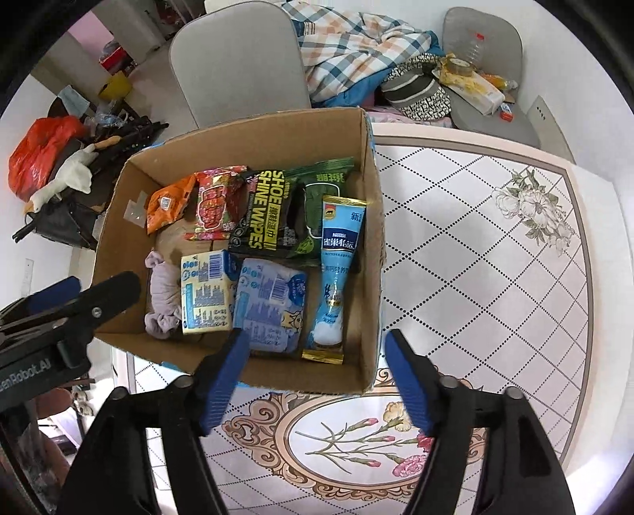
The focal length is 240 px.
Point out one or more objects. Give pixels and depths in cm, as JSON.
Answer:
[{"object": "patterned counter", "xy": [456, 246], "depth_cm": 26.5}, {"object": "long blue sachet", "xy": [337, 273], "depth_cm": 23.3}]

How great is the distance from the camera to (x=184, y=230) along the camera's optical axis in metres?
0.318

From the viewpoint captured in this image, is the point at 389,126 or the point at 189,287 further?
the point at 389,126

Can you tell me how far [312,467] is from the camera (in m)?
0.239

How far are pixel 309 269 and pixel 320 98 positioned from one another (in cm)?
66.5

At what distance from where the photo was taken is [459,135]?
11.37 inches

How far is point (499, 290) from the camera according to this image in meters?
0.246

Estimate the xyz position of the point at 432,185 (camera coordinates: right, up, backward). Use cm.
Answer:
(15.6, 11.0, -28.4)

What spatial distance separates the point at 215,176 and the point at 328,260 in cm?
19.2

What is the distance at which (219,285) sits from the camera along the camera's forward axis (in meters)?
0.250

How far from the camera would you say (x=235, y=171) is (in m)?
0.290

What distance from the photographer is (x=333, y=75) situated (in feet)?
1.865

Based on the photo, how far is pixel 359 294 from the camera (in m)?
0.262

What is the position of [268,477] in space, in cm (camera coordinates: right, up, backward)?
(-6.4, -28.8, -24.3)

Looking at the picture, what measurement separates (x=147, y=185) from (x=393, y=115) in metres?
0.803

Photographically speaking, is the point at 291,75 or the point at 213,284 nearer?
the point at 213,284

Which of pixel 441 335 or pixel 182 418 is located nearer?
pixel 182 418

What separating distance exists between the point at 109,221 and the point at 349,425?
1.324ft
